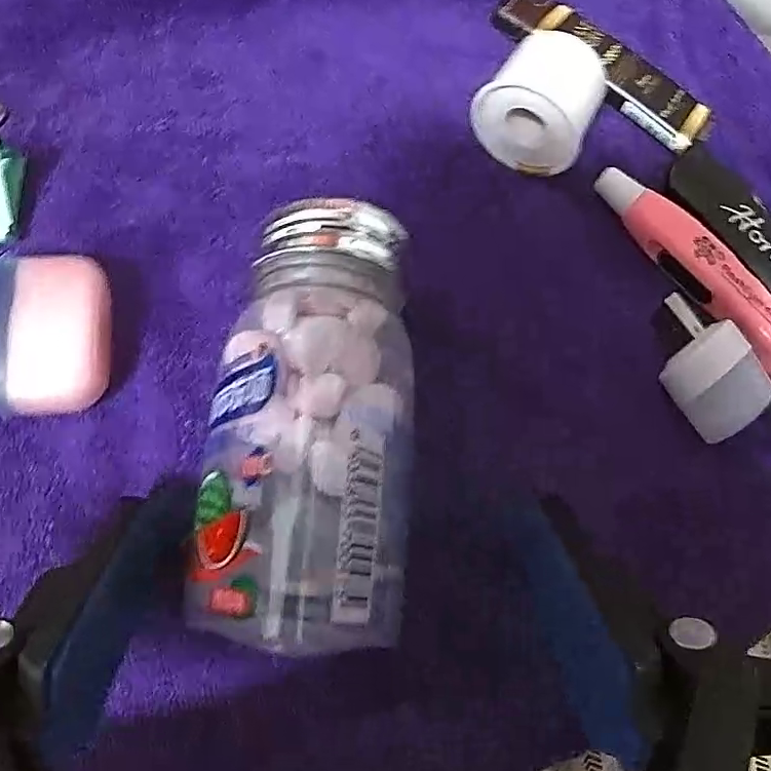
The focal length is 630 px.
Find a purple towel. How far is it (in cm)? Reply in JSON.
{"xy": [182, 84], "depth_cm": 16.7}
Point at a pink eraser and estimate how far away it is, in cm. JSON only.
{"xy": [55, 361], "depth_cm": 11.7}
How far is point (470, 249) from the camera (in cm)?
15.2
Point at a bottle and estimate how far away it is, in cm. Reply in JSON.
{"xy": [307, 459], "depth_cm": 9.7}
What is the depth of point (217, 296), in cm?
14.2
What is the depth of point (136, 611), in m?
0.091
